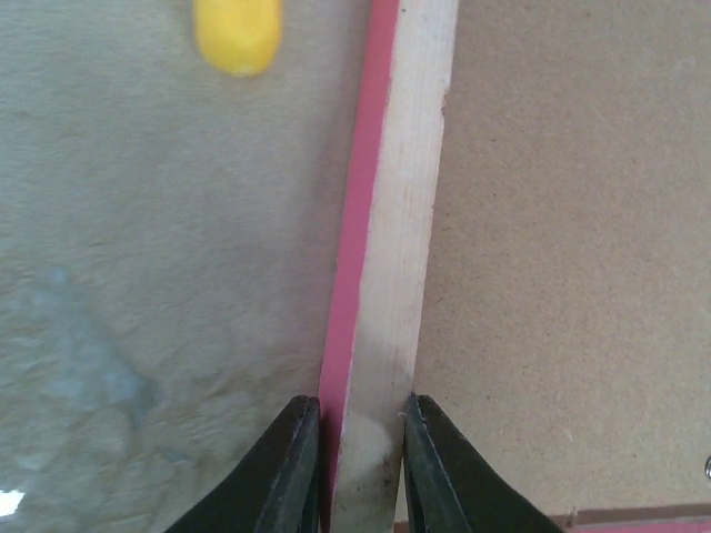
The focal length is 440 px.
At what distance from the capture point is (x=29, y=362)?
8.2cm

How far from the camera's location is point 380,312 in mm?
86

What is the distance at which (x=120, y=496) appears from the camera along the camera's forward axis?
3.44 inches

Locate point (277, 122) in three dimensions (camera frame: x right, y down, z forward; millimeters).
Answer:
(-18, -33, 98)

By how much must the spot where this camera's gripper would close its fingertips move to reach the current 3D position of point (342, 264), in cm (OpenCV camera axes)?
(-0.5, -3.4, 0.3)

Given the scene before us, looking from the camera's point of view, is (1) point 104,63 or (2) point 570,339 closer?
(1) point 104,63

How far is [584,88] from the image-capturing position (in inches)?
5.02

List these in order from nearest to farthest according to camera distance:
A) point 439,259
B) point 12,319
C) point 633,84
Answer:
point 12,319 → point 439,259 → point 633,84

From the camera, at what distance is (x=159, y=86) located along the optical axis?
3.54 inches

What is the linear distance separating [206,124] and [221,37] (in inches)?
0.72

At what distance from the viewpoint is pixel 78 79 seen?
8.5 cm

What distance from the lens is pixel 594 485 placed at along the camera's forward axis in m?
0.129

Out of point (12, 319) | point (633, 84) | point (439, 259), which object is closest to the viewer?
point (12, 319)

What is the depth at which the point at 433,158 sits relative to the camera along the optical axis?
9.2 cm

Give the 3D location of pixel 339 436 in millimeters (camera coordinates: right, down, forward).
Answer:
(-3, 32, 83)

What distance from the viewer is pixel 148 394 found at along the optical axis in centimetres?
8.9

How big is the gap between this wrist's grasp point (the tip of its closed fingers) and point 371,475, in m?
0.013

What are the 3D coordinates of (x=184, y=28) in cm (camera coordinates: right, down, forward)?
(-3.7, -5.1, 9.1)

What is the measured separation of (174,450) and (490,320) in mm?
82

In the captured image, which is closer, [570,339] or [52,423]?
[52,423]

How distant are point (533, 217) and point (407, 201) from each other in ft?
0.165

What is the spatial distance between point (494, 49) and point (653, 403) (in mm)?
119

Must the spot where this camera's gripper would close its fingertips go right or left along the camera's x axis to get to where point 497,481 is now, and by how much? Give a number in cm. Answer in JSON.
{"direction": "right", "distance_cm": 1.8}

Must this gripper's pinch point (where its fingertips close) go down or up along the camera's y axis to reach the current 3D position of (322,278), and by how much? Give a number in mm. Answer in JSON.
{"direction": "up", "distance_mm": 31}

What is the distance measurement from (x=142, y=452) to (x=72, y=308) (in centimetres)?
3.3

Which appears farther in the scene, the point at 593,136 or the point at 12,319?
the point at 593,136

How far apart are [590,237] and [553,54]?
0.177 feet
